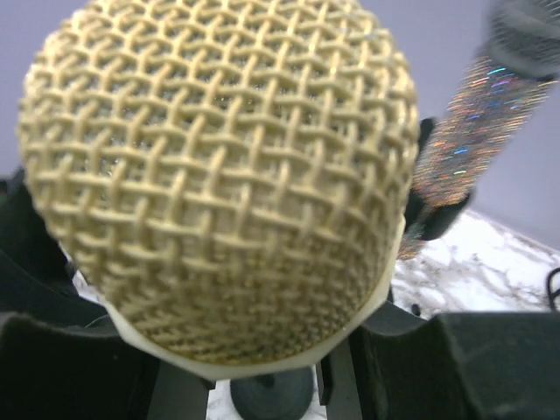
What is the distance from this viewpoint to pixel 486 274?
559 millimetres

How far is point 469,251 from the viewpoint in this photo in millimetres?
581

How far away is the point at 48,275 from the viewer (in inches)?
7.96

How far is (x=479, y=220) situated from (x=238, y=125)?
671 millimetres

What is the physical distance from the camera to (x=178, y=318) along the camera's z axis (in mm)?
59

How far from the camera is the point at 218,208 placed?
53mm

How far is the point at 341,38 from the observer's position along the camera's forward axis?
5.6cm

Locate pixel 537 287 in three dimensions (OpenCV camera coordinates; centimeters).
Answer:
(41.3, 12.2, 54.8)

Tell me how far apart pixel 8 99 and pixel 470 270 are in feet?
2.48

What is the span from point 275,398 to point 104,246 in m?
0.45

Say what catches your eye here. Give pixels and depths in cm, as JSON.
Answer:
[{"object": "microphone", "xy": [218, 176], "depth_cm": 5.3}]

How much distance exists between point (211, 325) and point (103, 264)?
0.82 inches

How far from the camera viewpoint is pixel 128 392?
0.06 metres

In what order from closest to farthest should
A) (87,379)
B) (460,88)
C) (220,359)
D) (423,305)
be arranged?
(87,379) → (220,359) → (460,88) → (423,305)

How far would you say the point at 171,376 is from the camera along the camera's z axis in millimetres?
69

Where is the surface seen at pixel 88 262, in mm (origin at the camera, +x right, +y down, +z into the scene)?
(-31, 8, 55)

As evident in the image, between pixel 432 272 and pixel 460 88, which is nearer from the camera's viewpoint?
pixel 460 88
